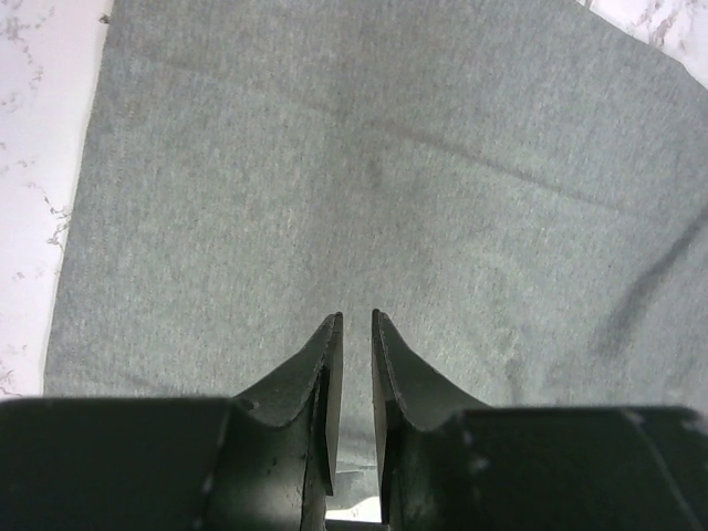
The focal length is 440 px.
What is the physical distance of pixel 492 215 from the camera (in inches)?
12.35

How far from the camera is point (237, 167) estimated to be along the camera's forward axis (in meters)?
0.271

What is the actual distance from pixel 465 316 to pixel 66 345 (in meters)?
0.279

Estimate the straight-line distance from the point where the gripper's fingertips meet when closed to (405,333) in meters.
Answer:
0.185

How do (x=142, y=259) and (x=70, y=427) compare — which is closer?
(x=70, y=427)

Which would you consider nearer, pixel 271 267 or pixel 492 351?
pixel 271 267

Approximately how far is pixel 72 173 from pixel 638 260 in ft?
1.356

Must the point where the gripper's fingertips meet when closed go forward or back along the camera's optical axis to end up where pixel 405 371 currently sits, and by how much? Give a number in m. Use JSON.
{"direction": "back", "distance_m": 0.055}

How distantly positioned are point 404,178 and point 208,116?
129mm

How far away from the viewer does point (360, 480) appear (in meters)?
0.346

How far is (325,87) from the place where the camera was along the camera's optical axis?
26.7cm

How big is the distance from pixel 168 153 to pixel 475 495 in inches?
10.80

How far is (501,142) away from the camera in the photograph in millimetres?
299

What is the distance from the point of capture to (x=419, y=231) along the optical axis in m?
0.305

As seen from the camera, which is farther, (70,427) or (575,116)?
(575,116)

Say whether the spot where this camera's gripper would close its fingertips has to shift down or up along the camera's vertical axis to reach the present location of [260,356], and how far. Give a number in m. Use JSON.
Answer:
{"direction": "down", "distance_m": 0.046}

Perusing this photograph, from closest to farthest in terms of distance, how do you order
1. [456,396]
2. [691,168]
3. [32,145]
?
[456,396]
[32,145]
[691,168]

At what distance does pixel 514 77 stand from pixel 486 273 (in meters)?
0.138

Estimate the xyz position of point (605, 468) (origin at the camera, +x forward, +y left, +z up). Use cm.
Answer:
(3.1, -1.8, -1.4)

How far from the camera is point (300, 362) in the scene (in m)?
0.099

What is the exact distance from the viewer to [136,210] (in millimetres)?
267

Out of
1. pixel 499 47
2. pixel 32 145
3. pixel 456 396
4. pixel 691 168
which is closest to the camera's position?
pixel 456 396

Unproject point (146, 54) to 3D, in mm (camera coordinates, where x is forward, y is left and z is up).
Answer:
(244, 122, 121)

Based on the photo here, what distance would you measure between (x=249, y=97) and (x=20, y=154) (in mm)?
135

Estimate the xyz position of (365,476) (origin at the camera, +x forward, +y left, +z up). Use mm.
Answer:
(346, -4, -168)

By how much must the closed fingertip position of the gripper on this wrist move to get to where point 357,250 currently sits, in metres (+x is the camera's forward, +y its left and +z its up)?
(0.153, 0.000, 0.030)

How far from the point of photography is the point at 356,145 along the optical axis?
11.07 inches
